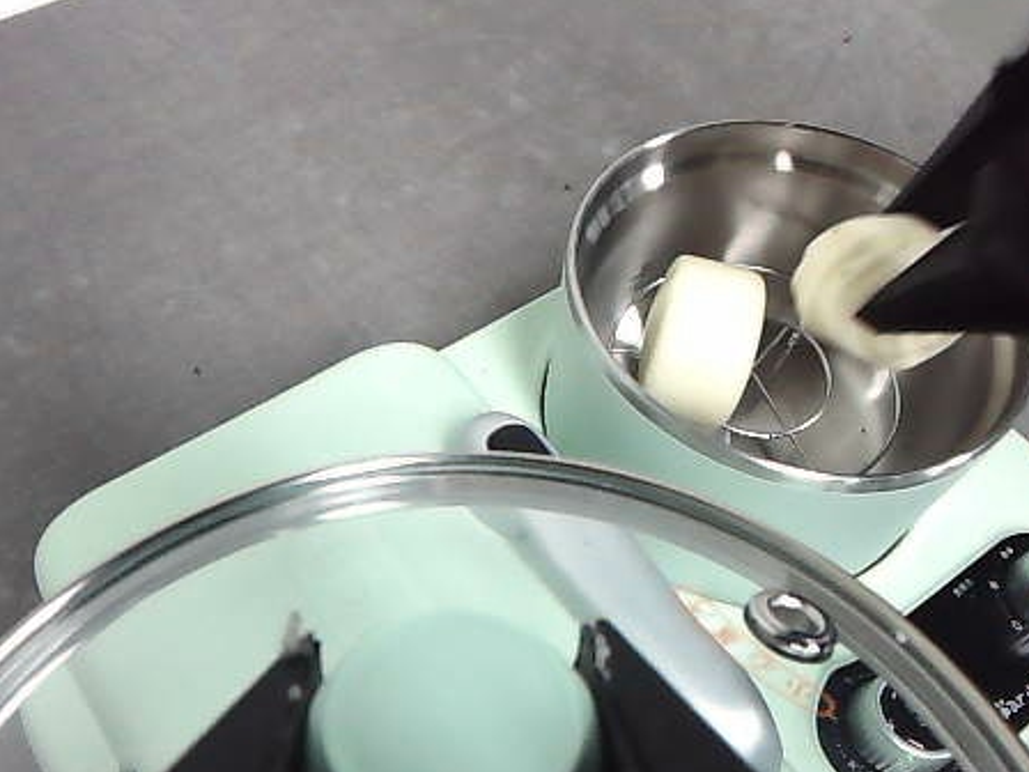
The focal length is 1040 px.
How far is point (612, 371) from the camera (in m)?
0.328
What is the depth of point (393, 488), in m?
0.174
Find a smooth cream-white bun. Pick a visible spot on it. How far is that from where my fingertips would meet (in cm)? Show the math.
Where the fingertips would meet: pixel (462, 666), depth ≈ 12.3 cm
Smooth cream-white bun: pixel (703, 322), depth ≈ 36.6 cm
Ahead = object depth − fingertip depth = 36.6 − 12.3 = 24.3 cm
Right of the fingertips ≈ 8.7 cm
Down from the fingertips ≈ -6.2 cm
Straight-line distance = √(ahead² + right² + down²) = √(24.3² + 8.7² + (-6.2)²) = 26.5 cm
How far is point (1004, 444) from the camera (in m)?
0.424
